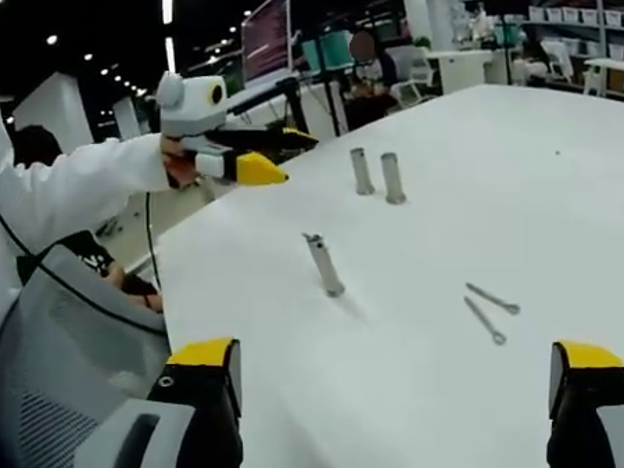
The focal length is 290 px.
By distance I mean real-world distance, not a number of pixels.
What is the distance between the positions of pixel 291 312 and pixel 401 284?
10.4cm

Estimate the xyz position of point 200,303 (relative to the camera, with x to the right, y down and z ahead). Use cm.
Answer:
(-13.4, 8.1, 32.5)

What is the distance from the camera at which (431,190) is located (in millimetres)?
364

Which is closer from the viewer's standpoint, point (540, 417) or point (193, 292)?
point (540, 417)

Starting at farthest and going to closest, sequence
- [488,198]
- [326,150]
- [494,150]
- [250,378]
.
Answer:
[326,150], [494,150], [488,198], [250,378]

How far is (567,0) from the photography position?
203.5 centimetres

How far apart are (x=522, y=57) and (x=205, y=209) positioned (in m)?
4.408

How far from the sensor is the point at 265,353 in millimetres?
238

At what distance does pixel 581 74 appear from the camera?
2.485 meters

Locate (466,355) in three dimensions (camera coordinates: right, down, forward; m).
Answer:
(0.102, 0.087, 0.172)

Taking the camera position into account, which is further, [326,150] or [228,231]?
[326,150]

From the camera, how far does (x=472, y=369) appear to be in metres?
0.162

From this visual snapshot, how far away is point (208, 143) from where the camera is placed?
28.9cm

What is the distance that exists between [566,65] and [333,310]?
4.593 meters

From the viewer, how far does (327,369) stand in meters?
0.207

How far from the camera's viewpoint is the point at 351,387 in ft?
0.615

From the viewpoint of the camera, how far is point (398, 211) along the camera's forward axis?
348 mm

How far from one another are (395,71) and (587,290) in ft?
8.000

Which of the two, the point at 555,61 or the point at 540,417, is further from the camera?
the point at 555,61

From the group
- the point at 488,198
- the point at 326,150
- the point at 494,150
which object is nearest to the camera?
the point at 488,198

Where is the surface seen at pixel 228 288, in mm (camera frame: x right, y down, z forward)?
(-100, 63, 332)

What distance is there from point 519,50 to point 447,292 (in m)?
4.299

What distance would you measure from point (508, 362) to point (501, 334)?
0.079ft
